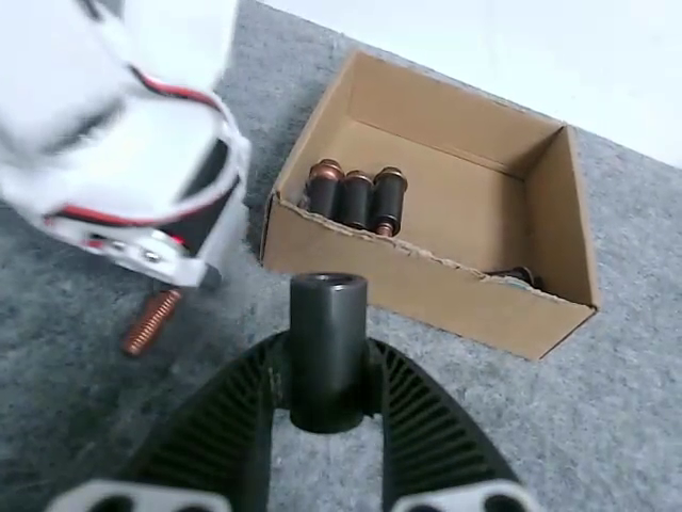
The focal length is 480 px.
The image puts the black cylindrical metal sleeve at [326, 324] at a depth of 11.1 centimeters.
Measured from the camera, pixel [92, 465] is 16.9 centimeters away.
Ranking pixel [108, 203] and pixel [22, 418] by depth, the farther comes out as pixel [22, 418].
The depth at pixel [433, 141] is 34.6 centimeters.
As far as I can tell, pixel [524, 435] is 22.1 centimeters from the camera.
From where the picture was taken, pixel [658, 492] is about 22.0 centimeters away.
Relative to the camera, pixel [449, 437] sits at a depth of 9.0 centimeters.
